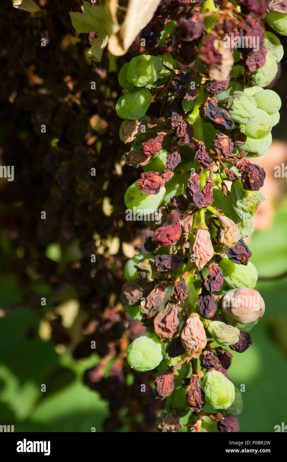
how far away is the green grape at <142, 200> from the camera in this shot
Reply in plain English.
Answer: Around 23.1 centimeters.
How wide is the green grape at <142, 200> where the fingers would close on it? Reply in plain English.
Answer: Around 1.4 centimeters, I'd say.
